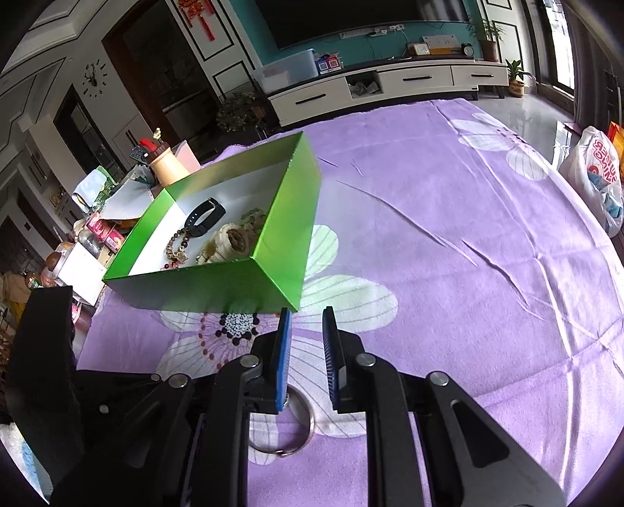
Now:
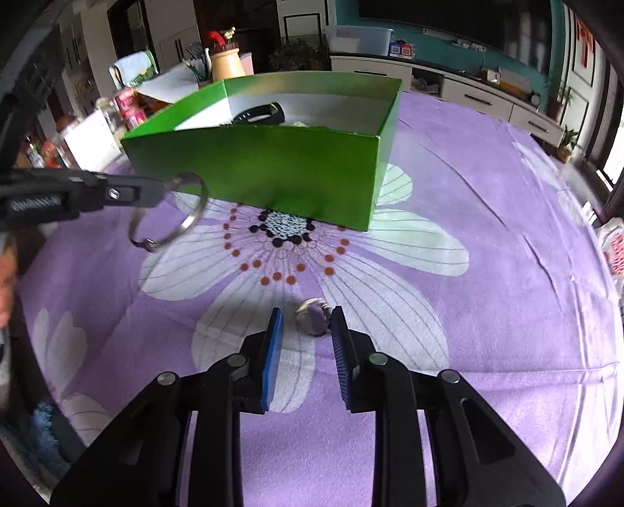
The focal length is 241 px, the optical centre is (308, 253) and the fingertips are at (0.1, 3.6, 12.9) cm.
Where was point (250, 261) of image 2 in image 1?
[222, 361]
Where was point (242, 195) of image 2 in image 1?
[206, 304]
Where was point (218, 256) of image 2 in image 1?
[201, 361]
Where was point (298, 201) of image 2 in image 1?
[244, 299]
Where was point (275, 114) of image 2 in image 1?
[215, 210]
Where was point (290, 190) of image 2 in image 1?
[236, 292]
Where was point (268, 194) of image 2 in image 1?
[222, 299]
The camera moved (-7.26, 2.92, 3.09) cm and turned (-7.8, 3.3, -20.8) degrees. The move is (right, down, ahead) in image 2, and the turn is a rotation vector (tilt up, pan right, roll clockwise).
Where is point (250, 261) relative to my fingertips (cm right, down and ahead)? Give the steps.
Match in image 1: (222, 361)
Lens distortion: too large to triangulate
Depth ≈ 16.2 cm
Right of the camera = (x - centre x) × depth / focal length = (250 - 308) × 16.2 / 241 = -3.9 cm
Down from the camera = (y - centre y) × depth / focal length = (261 - 253) × 16.2 / 241 = 0.5 cm
From the fingertips = (right, down, depth) - fingertips = (-3.9, 0.5, 16.2) - (0.1, 3.6, 12.9) = (-4.0, -3.1, 3.3) cm
Would closing now pinch that exact spot? no
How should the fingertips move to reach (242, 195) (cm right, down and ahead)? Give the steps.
Match in image 1: (206, 304)
Lens distortion: too large to triangulate
Depth ≈ 18.9 cm
Right of the camera ≈ -5.5 cm
Down from the camera ≈ -4.7 cm
From the fingertips = (right, down, depth) - fingertips = (-5.5, -4.7, 18.9) - (0.1, 3.6, 12.9) = (-5.6, -8.3, 6.0) cm
Would closing now pinch that exact spot? no
